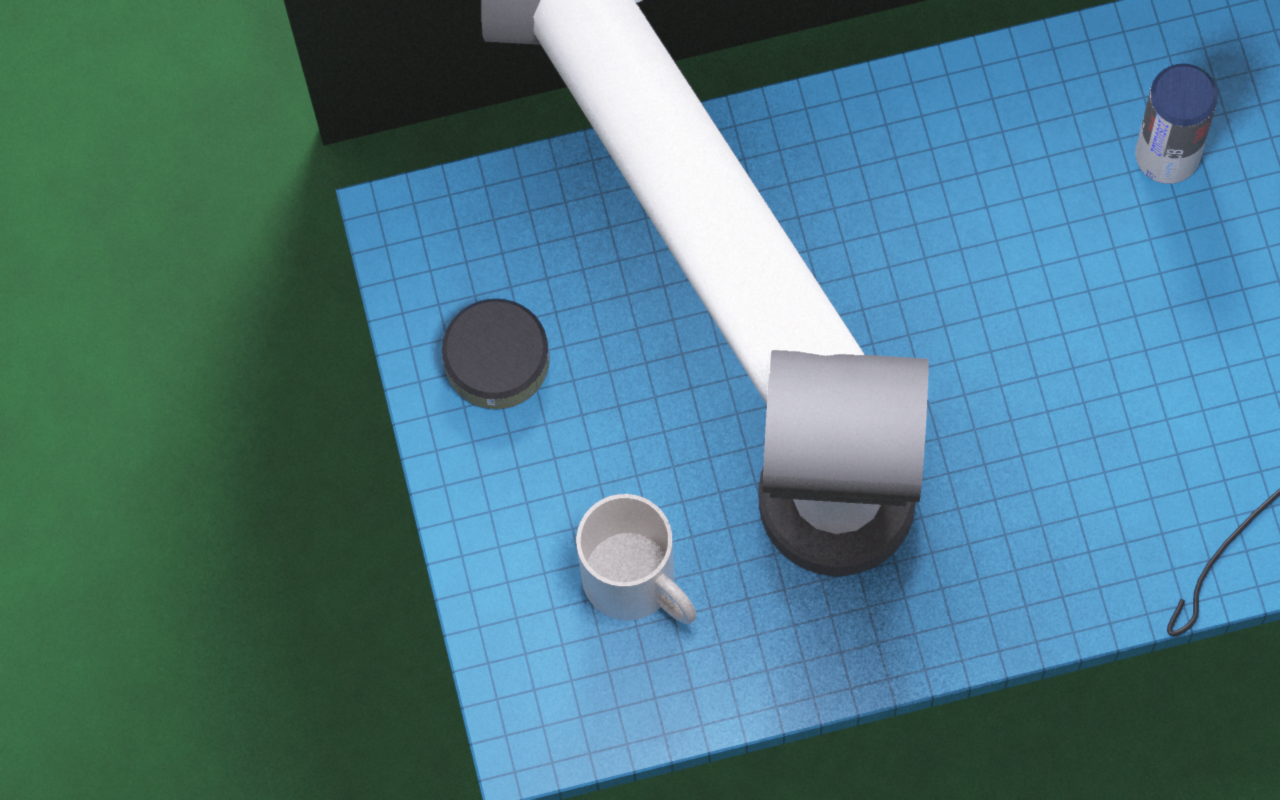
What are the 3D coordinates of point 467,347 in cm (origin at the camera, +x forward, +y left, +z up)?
(317.5, 13.8, 4.2)

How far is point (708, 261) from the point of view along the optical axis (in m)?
2.662

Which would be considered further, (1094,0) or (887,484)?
(1094,0)

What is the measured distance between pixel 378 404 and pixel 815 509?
0.990 m

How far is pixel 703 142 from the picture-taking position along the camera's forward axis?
2711mm

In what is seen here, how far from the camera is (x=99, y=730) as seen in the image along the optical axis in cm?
388.1

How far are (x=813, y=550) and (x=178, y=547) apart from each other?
39.88 inches

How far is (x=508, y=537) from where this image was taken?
316.2 centimetres

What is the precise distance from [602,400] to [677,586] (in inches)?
8.19

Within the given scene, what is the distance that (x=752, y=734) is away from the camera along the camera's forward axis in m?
3.107

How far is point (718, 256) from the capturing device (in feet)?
8.722

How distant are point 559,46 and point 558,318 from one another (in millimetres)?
464

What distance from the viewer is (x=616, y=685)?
312.2 centimetres

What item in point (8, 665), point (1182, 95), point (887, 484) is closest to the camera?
point (887, 484)

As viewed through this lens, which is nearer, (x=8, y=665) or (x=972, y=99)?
(x=972, y=99)

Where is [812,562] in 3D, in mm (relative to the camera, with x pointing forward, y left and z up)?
(3117, -135, -127)

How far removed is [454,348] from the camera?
125.00 inches
